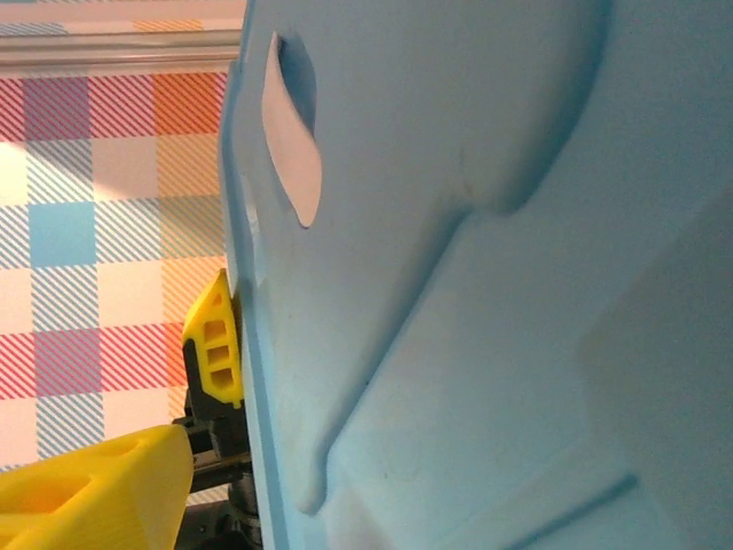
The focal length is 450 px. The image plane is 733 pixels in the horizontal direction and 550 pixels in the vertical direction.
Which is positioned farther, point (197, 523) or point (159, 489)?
point (197, 523)

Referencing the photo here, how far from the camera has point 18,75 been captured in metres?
0.61

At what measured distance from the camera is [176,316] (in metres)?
0.61

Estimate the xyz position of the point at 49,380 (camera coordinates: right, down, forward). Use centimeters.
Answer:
(-41.8, 14.0, 59.9)

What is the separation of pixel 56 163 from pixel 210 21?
284 millimetres

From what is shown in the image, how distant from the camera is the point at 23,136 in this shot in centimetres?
60.8

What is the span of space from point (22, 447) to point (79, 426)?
0.08 metres

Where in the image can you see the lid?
(481, 287)

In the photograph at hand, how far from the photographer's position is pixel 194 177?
62.2 cm

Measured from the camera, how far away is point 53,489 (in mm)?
70

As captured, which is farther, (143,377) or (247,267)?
(143,377)

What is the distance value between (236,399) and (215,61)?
56.7cm

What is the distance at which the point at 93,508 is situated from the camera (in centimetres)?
6.1

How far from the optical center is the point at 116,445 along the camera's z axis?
0.262 ft

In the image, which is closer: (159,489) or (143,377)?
(159,489)

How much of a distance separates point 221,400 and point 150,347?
45.8 cm

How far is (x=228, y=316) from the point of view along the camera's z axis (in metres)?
0.21

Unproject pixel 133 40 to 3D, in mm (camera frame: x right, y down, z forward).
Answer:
(-302, -313, 592)
